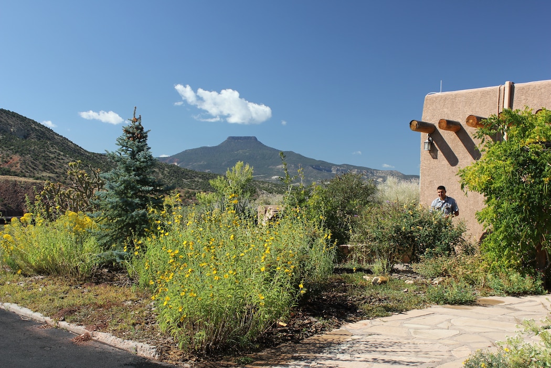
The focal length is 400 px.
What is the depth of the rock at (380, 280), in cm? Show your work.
Opposite edges: (371, 280), (387, 280)
Real size ≈ 26.6 cm
Size in pixels = 387 - 371 = 16 px
Depth = focal length · real size / size in pixels = 400 · 26.6 / 16 = 665.0 cm
